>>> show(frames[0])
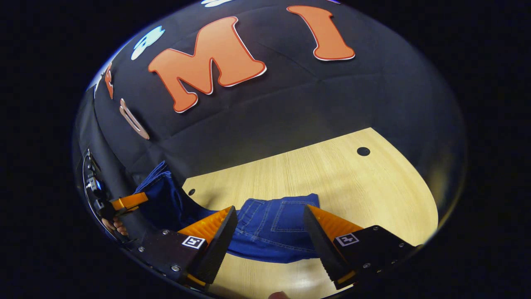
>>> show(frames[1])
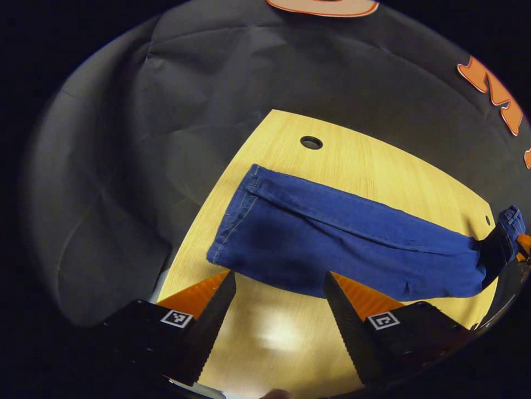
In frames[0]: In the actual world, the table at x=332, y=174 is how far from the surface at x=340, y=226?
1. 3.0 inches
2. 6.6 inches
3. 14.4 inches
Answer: 3
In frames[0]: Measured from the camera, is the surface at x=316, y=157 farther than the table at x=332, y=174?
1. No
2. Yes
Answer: 2
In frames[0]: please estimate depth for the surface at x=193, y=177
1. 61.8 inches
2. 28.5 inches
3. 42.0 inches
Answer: 2
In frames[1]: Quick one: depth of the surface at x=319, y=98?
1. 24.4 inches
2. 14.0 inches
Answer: 2
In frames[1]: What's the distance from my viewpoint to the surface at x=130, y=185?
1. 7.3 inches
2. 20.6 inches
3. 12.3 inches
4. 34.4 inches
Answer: 2
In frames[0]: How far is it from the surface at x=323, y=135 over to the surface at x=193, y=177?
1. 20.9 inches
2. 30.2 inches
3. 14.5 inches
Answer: 2
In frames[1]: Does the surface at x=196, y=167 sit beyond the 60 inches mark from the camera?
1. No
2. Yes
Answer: 1
